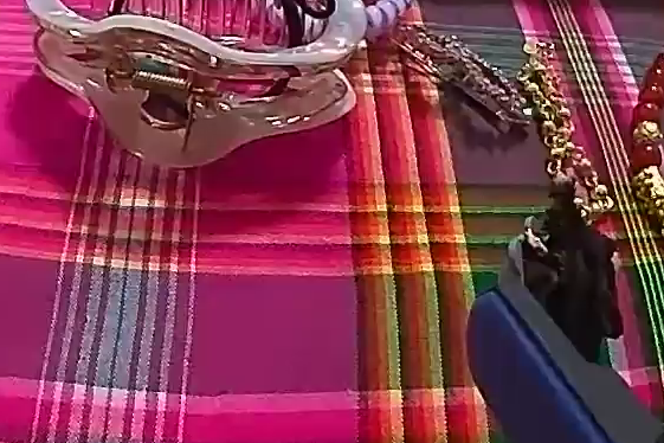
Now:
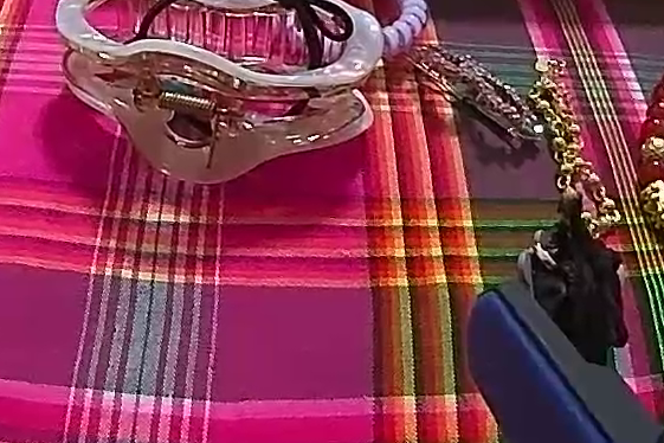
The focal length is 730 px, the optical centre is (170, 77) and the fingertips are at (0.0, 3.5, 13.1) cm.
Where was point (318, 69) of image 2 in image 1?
[299, 47]
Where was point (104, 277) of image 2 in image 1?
[75, 265]
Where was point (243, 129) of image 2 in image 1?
[220, 111]
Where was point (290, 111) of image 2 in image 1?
[269, 92]
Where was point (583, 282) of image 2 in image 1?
[576, 271]
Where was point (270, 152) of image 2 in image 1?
[248, 134]
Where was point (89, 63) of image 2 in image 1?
[60, 42]
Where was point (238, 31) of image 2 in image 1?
[215, 9]
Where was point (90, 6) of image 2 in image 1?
out of view
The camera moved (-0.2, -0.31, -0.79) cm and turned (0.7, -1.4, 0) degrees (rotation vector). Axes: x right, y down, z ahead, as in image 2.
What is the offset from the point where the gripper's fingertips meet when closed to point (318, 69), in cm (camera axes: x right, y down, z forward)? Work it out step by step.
In image 1: (299, 47)
Lens distortion: small
Corrected for the turn = (299, 47) rotated by (-0.7, 1.4, 0) degrees = (317, 56)
Parallax in y = 56 - 69 = -13 px
Pixels from centre = 56 - 77 = -21 px
Depth = (focal length · move down - pixels from centre · move ahead) / parallax = (730 · (-0.31) - (-21) · (-0.79)) / (-13) = (-226.3 - 16.59) / (-13) = -242.89 / (-13) = 18.7 cm
Right of the camera = (x - centre x) · depth / focal length = (318 - 170) · 18.7 / 730 = 3.8 cm
Down from the camera = (y - centre y) · depth / focal length = (69 - 77) · 18.7 / 730 = -0.2 cm
From the fingertips = (right, down, depth) - fingertips = (3.8, -0.2, 18.7) - (0.0, 3.5, 13.1) = (3.8, -3.7, 5.6) cm
Between the fingers? no
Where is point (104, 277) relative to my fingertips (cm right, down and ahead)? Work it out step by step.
In image 1: (75, 265)
Lens distortion: too large to triangulate
Depth by eye ≈ 18.1 cm
Right of the camera ≈ -1.7 cm
Down from the camera ≈ 5.1 cm
From the fingertips = (right, down, depth) - fingertips = (-1.7, 5.1, 18.1) - (0.0, 3.5, 13.1) = (-1.7, 1.6, 5.0) cm
Between the fingers? no
